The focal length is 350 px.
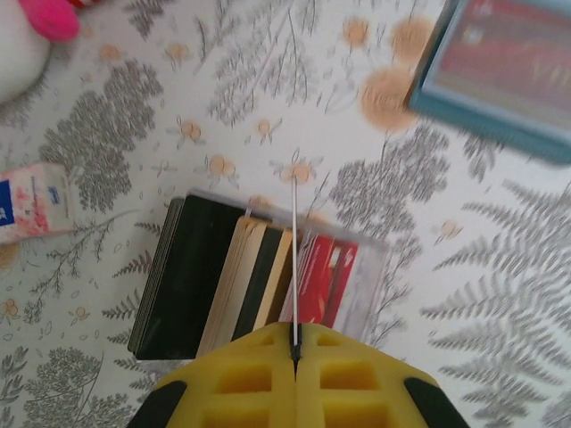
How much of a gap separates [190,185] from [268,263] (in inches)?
4.03

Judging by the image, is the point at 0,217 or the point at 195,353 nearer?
the point at 195,353

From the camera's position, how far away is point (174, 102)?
26.0cm

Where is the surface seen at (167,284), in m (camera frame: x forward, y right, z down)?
(0.177, -0.062, 0.036)

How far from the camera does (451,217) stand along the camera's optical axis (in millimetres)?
220

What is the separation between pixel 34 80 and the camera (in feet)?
0.852

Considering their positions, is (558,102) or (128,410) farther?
(128,410)

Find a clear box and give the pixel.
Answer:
[370,285]

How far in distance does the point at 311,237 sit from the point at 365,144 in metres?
0.086

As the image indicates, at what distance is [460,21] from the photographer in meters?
0.215

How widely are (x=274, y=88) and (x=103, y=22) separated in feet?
0.507

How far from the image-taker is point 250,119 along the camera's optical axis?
0.248 meters

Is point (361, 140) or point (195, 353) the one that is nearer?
point (195, 353)

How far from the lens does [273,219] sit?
238 millimetres

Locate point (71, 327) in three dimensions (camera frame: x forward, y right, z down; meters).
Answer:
(0.268, -0.169, 0.088)

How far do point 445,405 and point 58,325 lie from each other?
0.994 feet

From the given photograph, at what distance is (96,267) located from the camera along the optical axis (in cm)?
26.6

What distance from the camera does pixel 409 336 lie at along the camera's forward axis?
0.728ft
